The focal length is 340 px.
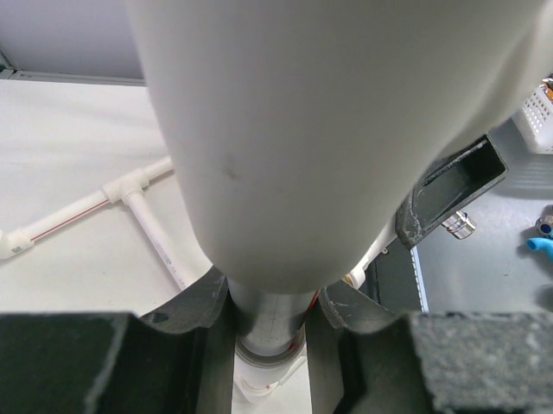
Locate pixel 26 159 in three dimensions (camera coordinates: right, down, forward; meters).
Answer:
(-0.443, -0.081, 0.582)

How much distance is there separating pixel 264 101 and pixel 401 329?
0.111ft

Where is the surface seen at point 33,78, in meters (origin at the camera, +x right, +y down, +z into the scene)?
(-0.537, -0.277, 0.727)

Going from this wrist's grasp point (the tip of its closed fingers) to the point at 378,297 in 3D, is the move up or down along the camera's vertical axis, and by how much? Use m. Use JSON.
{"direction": "down", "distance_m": 0.111}

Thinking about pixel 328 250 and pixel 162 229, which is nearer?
pixel 328 250

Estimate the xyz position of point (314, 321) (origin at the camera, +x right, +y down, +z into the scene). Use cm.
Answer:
(1.0, 3.3, 9.6)

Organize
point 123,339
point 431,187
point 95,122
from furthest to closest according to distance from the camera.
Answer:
point 95,122 → point 431,187 → point 123,339

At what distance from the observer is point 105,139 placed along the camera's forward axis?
0.62m

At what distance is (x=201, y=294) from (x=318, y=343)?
3.4 centimetres

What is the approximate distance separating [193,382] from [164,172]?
0.56m

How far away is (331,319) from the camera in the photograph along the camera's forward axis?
71 millimetres

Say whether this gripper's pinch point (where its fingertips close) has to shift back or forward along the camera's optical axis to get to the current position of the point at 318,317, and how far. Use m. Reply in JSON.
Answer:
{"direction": "back", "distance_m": 0.060}

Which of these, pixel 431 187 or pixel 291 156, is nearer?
pixel 291 156

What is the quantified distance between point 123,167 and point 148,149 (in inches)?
2.15

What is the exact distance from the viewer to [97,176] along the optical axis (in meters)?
0.57

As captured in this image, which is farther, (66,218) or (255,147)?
(66,218)

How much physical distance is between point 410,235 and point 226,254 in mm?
134

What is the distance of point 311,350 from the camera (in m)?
0.11

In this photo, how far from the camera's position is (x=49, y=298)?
454mm

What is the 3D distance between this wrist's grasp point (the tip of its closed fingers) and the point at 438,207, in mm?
99

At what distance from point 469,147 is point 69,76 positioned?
832 mm

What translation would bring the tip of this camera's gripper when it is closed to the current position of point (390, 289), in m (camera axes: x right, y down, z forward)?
(0.160, 0.101, 0.330)

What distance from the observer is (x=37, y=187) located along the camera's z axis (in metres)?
0.55

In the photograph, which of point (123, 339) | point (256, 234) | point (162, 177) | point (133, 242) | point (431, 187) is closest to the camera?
point (123, 339)

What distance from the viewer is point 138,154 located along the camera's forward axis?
60.1 cm

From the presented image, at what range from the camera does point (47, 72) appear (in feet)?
2.46

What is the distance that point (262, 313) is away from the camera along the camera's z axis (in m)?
0.10
